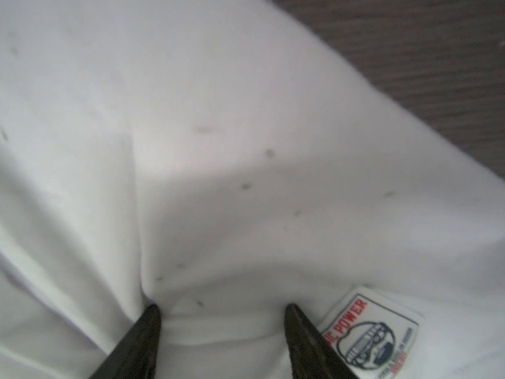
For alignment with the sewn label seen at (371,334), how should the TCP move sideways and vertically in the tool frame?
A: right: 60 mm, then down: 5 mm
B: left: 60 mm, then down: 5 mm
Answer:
A
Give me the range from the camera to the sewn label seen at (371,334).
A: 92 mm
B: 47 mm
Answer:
A
